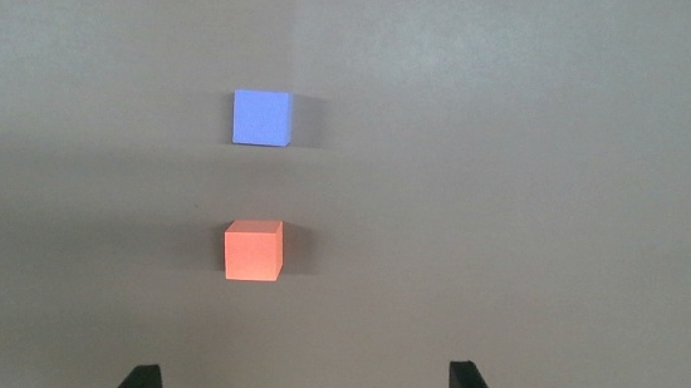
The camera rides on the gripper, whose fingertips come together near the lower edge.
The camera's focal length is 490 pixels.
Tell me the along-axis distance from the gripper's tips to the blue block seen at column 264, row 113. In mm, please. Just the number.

399

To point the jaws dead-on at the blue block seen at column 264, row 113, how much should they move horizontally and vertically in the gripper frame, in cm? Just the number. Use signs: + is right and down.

-6.9, -10.5

